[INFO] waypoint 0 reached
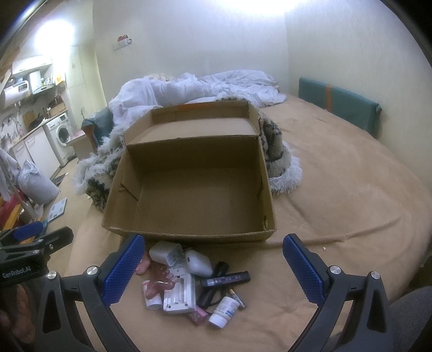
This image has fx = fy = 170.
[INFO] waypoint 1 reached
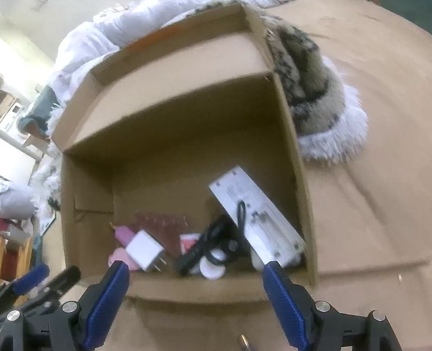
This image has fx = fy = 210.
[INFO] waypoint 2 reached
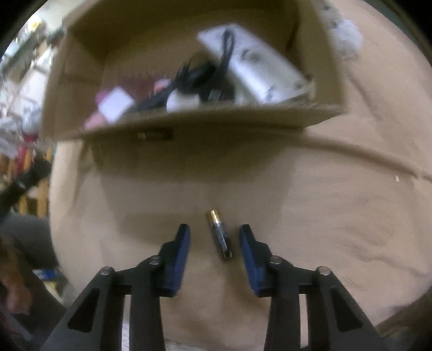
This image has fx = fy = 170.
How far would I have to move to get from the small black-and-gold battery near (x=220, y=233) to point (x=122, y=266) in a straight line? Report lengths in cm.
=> Approximately 12 centimetres.
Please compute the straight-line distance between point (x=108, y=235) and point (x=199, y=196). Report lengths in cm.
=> About 13 centimetres.
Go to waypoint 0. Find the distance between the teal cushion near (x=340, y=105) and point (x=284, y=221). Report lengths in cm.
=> That's roughly 116 centimetres.
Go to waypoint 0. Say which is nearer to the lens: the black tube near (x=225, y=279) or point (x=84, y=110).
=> It's the black tube near (x=225, y=279).
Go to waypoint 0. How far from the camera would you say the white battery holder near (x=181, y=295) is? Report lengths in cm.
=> About 20 centimetres.
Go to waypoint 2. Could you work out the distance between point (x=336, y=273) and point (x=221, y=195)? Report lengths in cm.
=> 13 centimetres or so.
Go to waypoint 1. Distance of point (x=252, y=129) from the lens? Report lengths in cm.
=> I'd estimate 27 centimetres.
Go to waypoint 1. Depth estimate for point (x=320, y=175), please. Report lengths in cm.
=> I'd estimate 25 centimetres.
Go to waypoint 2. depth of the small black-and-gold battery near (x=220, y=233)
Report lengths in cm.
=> It's roughly 13 centimetres from the lens.
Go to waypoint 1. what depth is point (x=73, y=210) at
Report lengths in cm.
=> I'd say 24 centimetres.
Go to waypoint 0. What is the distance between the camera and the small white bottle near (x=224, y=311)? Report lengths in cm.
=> Roughly 18 centimetres.
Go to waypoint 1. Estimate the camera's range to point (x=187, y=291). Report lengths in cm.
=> The depth is 17 centimetres.
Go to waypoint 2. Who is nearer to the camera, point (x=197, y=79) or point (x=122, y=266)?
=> Point (x=197, y=79), I think.
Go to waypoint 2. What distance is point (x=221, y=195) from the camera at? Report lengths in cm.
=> 14 centimetres from the camera.
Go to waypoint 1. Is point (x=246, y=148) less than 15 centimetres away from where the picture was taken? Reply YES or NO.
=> NO
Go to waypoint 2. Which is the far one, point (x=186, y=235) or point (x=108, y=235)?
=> Farther: point (x=108, y=235)
